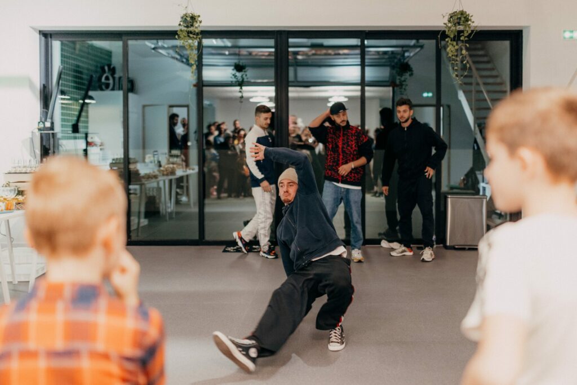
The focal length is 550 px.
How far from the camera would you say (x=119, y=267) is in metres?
1.12

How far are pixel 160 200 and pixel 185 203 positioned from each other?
1.12 feet

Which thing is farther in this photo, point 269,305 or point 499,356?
point 269,305

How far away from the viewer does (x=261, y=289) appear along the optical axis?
4668 millimetres

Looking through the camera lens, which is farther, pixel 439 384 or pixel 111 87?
pixel 111 87

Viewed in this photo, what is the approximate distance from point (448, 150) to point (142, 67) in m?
3.97

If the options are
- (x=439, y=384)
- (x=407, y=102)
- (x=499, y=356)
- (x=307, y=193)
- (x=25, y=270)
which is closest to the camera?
(x=499, y=356)

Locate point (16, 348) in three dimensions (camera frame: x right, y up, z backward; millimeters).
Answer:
(-496, -283, -992)

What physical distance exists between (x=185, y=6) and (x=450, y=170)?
380 cm

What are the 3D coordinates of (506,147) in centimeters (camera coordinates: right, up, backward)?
(39, 8, -97)

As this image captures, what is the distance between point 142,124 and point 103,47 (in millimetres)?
1064

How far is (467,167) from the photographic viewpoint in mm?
6867

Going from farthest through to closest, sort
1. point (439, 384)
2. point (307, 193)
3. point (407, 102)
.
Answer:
point (407, 102) > point (307, 193) > point (439, 384)

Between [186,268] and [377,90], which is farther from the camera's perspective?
[377,90]

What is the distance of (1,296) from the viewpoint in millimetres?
4426

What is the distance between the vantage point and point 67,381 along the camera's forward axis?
0.99 metres

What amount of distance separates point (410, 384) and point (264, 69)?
4.82 m

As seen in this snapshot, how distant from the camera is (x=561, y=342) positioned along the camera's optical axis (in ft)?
3.06

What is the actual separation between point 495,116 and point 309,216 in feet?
7.94

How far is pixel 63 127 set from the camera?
272 inches

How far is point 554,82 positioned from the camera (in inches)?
255

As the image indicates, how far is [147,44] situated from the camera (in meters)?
6.81

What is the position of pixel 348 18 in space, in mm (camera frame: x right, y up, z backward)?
(709, 2056, -6441)
